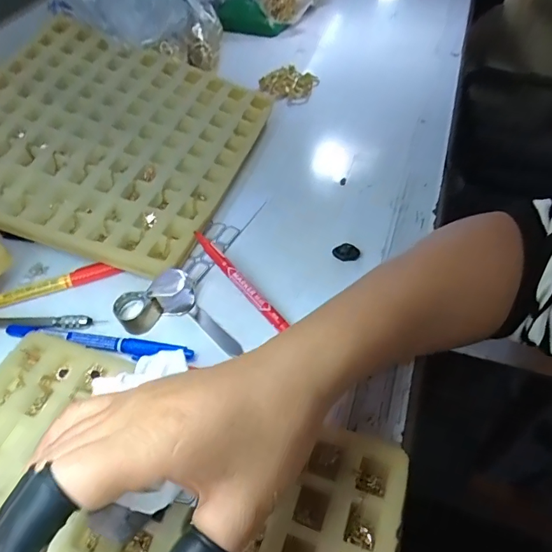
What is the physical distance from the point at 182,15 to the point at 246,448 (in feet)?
1.83

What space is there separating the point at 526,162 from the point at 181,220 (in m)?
1.11

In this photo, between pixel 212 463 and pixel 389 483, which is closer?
pixel 212 463

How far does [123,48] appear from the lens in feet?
1.57

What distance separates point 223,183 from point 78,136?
0.14 m

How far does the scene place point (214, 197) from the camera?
39.8 centimetres

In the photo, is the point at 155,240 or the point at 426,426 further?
the point at 426,426

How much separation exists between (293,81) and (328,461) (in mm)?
454

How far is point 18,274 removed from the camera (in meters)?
0.35

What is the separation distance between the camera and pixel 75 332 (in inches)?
11.91

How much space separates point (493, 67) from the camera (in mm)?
1040

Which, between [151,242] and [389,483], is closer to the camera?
[389,483]

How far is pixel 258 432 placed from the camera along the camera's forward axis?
161 mm

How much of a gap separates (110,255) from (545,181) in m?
1.24

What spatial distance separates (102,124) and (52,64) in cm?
9.8

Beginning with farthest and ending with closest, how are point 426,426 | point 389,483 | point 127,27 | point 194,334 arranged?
1. point 426,426
2. point 127,27
3. point 194,334
4. point 389,483

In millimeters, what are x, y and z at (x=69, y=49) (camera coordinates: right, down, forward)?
(-220, -239, 468)

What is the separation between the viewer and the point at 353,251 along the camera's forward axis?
1.154 feet

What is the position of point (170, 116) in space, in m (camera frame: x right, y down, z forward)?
(-0.105, -0.156, 0.440)

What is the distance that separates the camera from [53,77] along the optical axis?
43.9cm

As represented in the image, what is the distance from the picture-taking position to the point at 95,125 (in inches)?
16.28

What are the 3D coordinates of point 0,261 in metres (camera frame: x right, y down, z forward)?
(-0.194, -0.010, 0.297)

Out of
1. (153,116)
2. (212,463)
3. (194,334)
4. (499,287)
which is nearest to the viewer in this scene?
(212,463)
